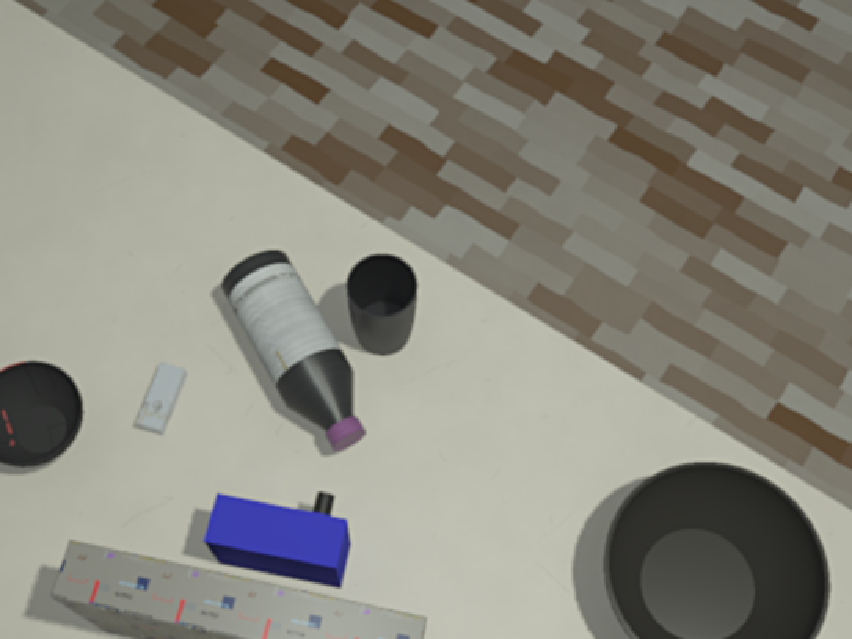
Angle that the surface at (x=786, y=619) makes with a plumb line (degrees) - 36 deg
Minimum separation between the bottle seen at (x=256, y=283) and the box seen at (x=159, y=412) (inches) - 2 inches
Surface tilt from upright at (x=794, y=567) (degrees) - 34 deg
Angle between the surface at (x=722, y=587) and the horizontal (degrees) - 0 deg
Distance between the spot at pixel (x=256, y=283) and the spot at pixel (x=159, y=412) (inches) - 5 inches
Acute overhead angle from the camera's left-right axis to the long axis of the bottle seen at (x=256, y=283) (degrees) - 60 deg
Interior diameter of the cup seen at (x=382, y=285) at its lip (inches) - 2 inches
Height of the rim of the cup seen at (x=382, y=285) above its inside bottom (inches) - 3 inches
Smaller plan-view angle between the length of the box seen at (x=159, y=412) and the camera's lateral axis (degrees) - 74 deg
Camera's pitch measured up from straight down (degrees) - 25 deg
